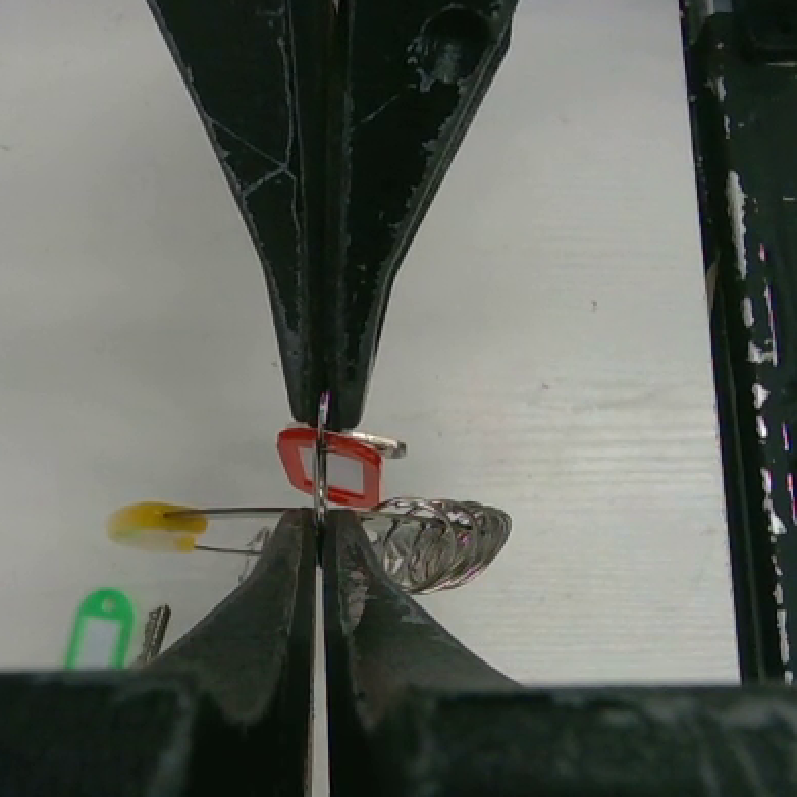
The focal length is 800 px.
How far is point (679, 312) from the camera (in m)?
0.31
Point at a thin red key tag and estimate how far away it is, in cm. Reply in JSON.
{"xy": [353, 473], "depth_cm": 16.5}
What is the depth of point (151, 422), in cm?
32.0
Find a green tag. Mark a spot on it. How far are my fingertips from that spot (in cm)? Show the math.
Where the fingertips would meet: at (319, 525), depth ≈ 14.9 cm
Green tag: at (104, 618), depth ≈ 30.2 cm
Ahead = object depth - fingertip depth = 30.2 - 14.9 = 15.3 cm
Right of the fingertips ≈ -8.4 cm
Down from the fingertips ≈ 5.5 cm
Straight-line distance = sqrt(ahead^2 + right^2 + down^2) = sqrt(15.3^2 + (-8.4)^2 + 5.5^2) = 18.3 cm
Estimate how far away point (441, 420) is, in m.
0.31
